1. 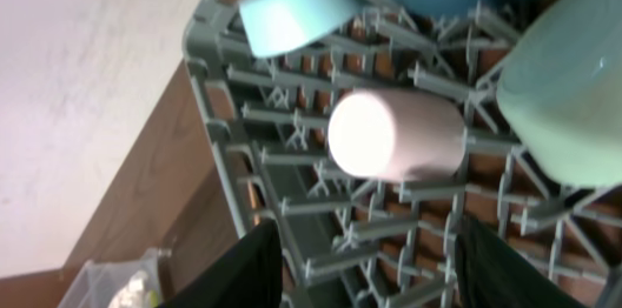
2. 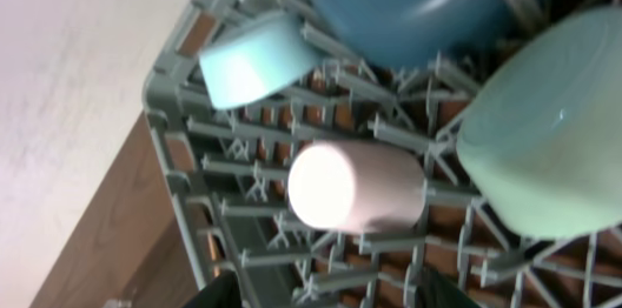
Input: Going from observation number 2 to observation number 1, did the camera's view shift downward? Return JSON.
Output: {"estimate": "yes"}
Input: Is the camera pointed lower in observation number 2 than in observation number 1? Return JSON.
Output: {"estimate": "no"}
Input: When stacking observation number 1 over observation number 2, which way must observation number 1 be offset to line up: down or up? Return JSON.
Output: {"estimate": "down"}
